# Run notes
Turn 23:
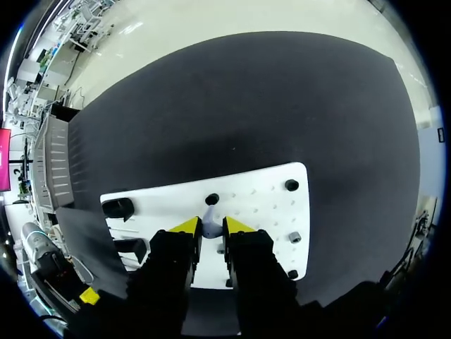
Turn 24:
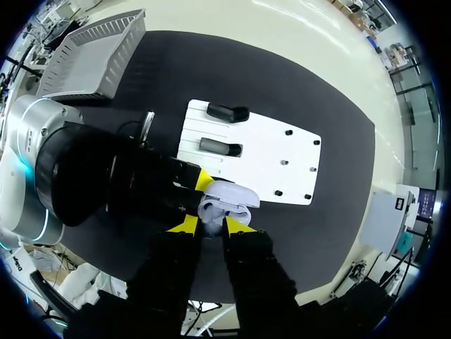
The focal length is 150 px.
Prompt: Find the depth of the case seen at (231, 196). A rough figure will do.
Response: 12 cm

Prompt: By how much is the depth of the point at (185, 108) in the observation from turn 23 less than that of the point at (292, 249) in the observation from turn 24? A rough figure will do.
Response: 12 cm

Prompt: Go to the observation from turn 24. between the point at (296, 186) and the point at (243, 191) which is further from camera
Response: the point at (296, 186)

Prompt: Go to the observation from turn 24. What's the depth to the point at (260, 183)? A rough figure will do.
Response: 27 cm

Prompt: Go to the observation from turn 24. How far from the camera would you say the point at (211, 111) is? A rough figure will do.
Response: 23 cm

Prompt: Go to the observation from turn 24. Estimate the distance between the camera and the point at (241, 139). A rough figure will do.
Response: 26 cm

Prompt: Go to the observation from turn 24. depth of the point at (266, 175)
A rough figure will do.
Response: 27 cm

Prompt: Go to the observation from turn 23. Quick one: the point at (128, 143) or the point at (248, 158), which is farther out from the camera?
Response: the point at (128, 143)

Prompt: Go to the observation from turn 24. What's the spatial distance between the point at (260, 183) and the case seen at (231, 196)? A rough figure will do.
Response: 16 cm

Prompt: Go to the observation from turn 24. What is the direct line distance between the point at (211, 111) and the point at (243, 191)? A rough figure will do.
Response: 16 cm

